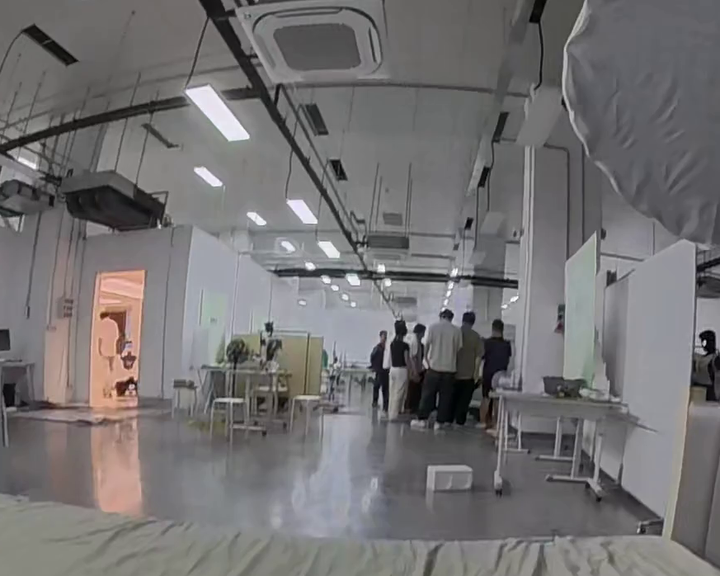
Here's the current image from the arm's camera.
Query: What depth does the camera see the spot at pixel [322, 474] at?
Result: 11.8 feet.
Query: What depth does the camera see the spot at pixel [191, 469] at?
Result: 11.8 feet.
Query: What depth does the camera see the spot at pixel [204, 293] at?
Result: 25.3 feet.
Query: What depth does the camera see the spot at pixel [702, 207] at?
Result: 3.3 feet.
Query: What depth does the camera see the spot at pixel [562, 21] at?
Result: 14.9 feet.
Query: What depth does the camera see the spot at pixel [235, 373] at?
Result: 20.5 feet.
Query: How far apart, point to point, are the spot at pixel [204, 293] and the spot at pixel [191, 469]?
Result: 14.8 feet.
Query: What is the distance between the camera and the spot at pixel [167, 568]?
Result: 2.4 feet.
